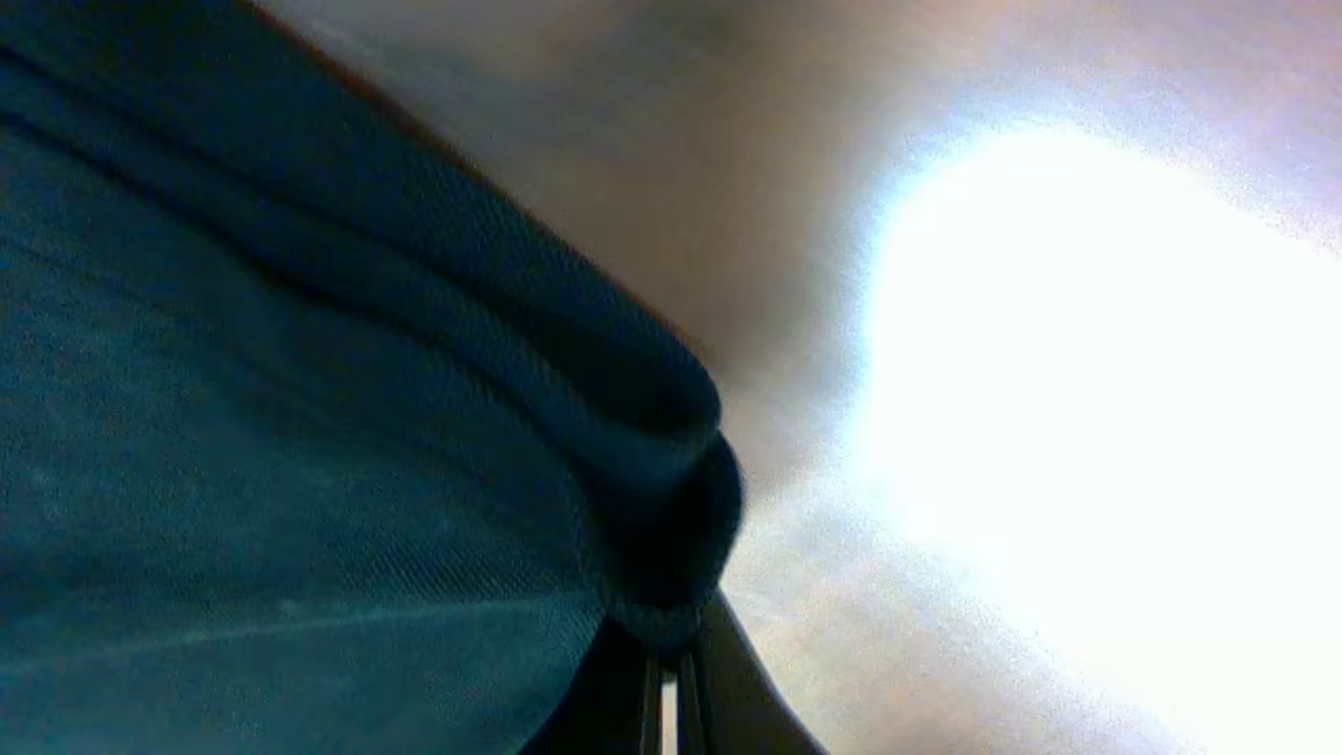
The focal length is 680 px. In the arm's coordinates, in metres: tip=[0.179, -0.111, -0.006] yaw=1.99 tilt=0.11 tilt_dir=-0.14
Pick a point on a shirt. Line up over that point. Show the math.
Shirt: at (663, 504)
Where the gripper would land: (667, 576)
Error right in the picture: about -0.001 m
Error up in the picture: about 0.015 m
Picture right, in the arm's axes = (cos(yaw), sin(yaw)) = (cos(1.99), sin(1.99)) = (-0.407, 0.913)
Picture up, in the arm's axes = (-sin(yaw), cos(yaw)) = (-0.913, -0.407)
Move = error right * picture right + error up * picture up = -0.001 * (-0.407, 0.913) + 0.015 * (-0.913, -0.407) = (-0.013, -0.007) m
Goal = tip + move = (0.179, -0.111) + (-0.013, -0.007) = (0.166, -0.118) m
Length of the move = sqrt((-0.013)^2 + (-0.007)^2) = 0.015 m
Lined up already (within 0.02 m)? 0.015 < 0.02, so yes
